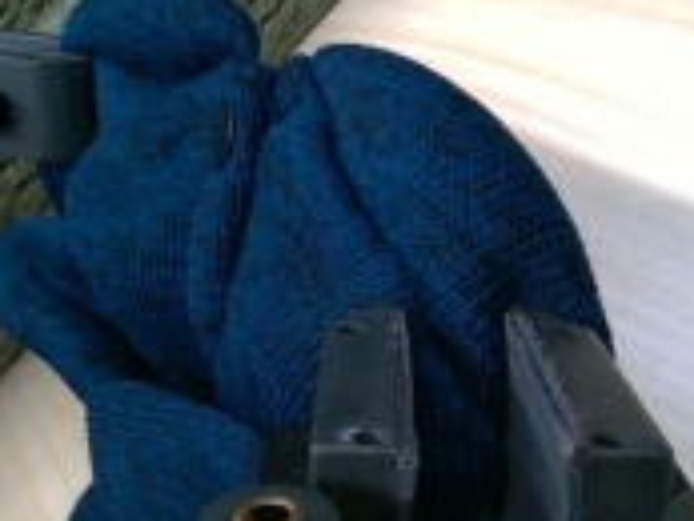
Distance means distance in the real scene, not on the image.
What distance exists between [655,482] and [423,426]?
0.04 meters

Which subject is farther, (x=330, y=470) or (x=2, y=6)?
(x=2, y=6)

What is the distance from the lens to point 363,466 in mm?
74

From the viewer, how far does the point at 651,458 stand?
0.07 metres

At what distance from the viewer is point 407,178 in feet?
0.40

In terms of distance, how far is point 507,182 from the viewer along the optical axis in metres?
0.12

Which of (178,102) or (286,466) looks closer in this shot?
(286,466)

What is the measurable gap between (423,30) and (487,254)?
0.863 ft

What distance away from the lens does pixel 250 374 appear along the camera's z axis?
0.412 feet

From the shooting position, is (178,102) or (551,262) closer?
(551,262)

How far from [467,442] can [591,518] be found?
1.26 inches

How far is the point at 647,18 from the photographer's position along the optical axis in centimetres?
29.4

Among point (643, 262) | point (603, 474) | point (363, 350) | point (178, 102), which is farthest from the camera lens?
point (643, 262)

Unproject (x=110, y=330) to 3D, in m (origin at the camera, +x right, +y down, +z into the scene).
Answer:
(-0.045, 0.014, 0.167)

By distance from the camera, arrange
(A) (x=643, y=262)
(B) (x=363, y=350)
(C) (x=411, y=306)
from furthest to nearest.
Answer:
1. (A) (x=643, y=262)
2. (C) (x=411, y=306)
3. (B) (x=363, y=350)

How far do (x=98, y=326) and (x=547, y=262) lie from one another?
91mm

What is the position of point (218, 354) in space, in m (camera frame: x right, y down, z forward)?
(-0.020, 0.015, 0.137)

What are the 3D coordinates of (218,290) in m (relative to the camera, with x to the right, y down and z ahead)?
(-0.020, 0.005, 0.139)

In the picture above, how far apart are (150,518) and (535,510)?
68mm

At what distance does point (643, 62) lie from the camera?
285mm

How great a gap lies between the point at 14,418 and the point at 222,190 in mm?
254

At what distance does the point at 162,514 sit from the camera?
129 millimetres

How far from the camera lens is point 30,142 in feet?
0.66
